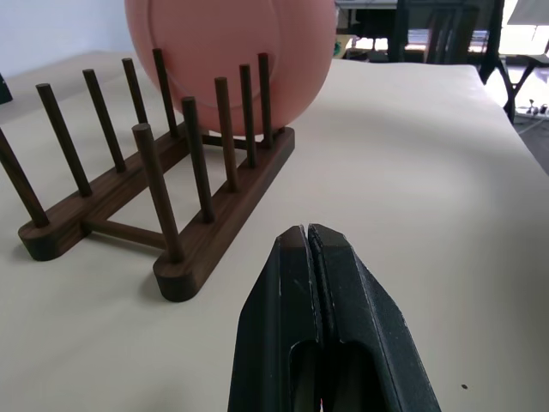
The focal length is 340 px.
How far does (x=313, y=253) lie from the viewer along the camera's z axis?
3.18 inches

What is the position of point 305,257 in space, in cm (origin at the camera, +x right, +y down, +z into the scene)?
(0.7, 1.1, 7.7)

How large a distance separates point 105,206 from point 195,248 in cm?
9.7

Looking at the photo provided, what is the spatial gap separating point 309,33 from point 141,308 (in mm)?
217

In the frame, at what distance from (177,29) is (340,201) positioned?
19.4 cm

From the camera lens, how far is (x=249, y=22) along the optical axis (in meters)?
0.253

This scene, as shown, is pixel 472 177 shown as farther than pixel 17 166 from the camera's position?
Yes

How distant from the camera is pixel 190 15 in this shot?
26.7 centimetres

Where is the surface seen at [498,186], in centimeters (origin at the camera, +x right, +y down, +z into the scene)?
(18.4, -1.8, 27.7)

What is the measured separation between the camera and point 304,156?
1.077 feet

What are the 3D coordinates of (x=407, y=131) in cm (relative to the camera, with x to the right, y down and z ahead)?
(14.4, -8.4, 37.1)

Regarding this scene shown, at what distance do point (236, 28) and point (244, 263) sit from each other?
0.180m

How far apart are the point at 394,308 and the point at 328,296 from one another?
15 millimetres

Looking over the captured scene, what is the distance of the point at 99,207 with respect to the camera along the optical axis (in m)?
0.242

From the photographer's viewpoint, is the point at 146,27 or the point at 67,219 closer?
the point at 67,219

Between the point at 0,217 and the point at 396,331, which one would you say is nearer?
the point at 396,331

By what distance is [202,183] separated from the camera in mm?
200

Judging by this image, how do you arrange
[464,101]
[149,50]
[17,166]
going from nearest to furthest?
[17,166]
[149,50]
[464,101]

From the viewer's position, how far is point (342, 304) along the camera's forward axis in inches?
2.53

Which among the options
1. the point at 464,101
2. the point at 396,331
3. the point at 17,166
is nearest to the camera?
the point at 396,331

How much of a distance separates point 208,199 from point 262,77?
0.389 feet

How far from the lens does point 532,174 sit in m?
0.292

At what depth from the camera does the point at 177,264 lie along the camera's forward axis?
0.603 feet
